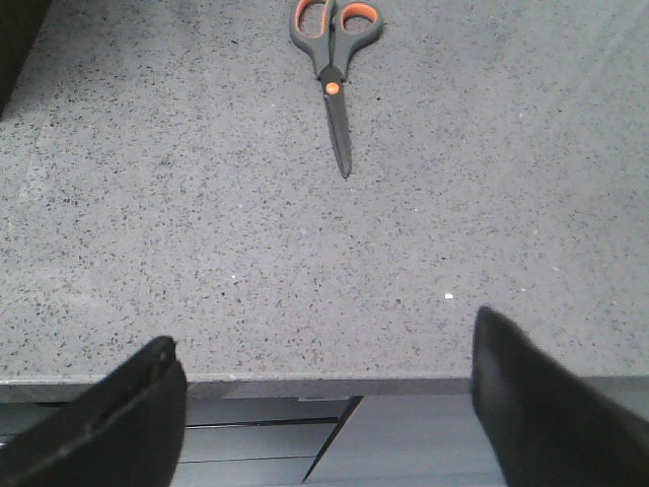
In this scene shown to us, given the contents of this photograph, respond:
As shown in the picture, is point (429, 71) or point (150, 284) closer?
point (150, 284)

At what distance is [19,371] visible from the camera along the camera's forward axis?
256 millimetres

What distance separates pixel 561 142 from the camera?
0.387 metres

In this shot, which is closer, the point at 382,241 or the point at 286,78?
the point at 382,241

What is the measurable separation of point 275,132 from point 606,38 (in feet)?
1.103

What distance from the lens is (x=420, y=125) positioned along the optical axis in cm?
38.1

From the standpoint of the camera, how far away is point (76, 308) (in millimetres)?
276

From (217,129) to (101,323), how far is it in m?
0.154

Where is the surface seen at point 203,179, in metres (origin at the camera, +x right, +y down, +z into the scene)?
(-0.078, -0.035, 0.331)

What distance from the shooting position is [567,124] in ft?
1.308

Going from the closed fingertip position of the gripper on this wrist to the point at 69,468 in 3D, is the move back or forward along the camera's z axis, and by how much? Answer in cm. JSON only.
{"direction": "back", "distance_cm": 4.9}

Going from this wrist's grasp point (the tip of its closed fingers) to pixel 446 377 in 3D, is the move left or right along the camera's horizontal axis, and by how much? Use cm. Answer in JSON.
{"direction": "right", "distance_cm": 6.7}

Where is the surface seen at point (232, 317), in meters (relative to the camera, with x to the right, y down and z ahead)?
(-0.050, 0.048, 0.284)

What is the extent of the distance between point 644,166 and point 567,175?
67 mm

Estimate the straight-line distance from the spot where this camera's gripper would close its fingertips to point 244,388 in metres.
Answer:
0.168

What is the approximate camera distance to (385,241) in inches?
12.66

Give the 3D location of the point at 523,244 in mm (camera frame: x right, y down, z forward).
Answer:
(134, 8, 332)

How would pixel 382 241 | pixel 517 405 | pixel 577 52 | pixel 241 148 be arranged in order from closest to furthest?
pixel 517 405, pixel 382 241, pixel 241 148, pixel 577 52

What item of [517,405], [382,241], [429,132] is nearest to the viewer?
[517,405]

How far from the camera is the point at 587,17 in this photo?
0.484 meters

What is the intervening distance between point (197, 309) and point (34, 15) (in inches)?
10.56

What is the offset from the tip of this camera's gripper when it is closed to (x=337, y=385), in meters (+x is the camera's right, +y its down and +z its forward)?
(0.006, 0.052, 0.159)

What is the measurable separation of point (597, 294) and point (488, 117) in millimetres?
156

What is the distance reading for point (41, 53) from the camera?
373mm

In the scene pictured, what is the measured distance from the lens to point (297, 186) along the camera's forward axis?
33.8 cm

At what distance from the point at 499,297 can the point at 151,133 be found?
0.834ft

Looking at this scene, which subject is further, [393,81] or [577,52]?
[577,52]
